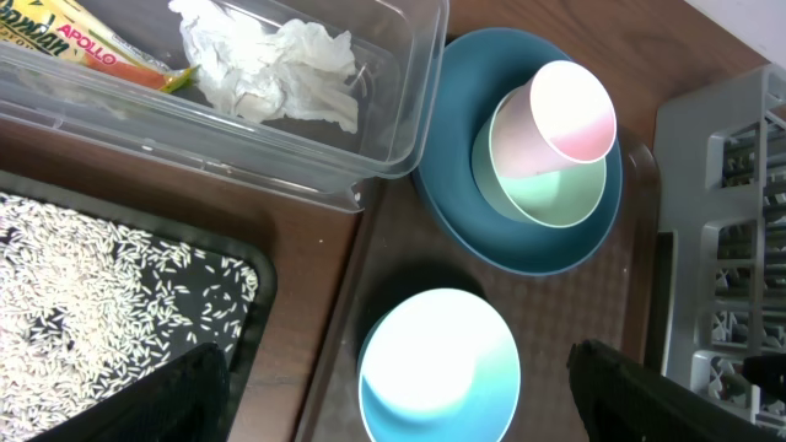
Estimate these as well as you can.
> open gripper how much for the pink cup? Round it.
4 in
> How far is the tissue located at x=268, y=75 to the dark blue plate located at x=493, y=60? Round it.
7 in
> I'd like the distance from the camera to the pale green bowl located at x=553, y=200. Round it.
14 in
